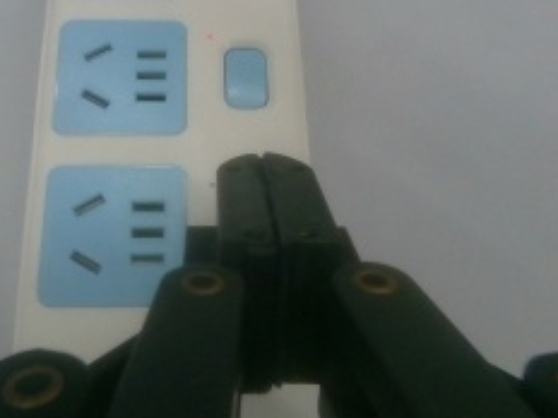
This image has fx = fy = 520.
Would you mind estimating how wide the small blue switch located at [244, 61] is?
11 millimeters
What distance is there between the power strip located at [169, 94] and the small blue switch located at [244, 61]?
23 millimeters
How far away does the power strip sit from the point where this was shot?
139 millimeters
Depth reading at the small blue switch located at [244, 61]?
144 millimeters
